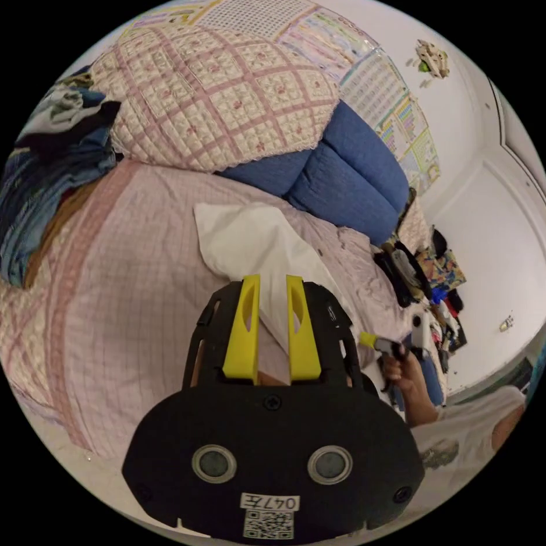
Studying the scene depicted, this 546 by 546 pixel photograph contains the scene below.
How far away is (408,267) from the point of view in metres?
1.073

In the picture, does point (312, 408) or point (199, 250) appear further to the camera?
point (199, 250)

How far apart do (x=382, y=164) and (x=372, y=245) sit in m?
0.826

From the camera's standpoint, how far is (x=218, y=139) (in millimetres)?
563

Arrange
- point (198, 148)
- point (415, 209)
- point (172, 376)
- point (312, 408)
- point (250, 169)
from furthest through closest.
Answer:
point (415, 209), point (250, 169), point (198, 148), point (172, 376), point (312, 408)

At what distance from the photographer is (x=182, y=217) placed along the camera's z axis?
49.6cm

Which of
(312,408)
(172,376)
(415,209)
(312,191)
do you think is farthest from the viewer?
(415,209)

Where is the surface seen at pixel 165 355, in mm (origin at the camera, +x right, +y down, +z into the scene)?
(-224, 168, 269)

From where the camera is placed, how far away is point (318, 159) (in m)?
0.865

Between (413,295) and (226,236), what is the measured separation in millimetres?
1477

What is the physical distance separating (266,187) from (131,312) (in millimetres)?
876

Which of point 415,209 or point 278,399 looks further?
point 415,209

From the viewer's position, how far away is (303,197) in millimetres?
982

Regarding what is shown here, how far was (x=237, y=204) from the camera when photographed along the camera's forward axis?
0.688m

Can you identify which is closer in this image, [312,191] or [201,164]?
[201,164]

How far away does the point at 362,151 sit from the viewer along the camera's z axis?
2.952 ft

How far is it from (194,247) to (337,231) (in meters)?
1.078

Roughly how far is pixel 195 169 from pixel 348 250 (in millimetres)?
1096

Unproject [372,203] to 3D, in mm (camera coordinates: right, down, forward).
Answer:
(861, -609, 1191)

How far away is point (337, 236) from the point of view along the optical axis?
3.793ft

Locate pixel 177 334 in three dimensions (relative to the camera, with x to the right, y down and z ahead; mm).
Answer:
(-210, 133, 307)

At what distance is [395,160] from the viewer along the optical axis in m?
1.036

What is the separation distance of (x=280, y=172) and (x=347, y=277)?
70.0cm
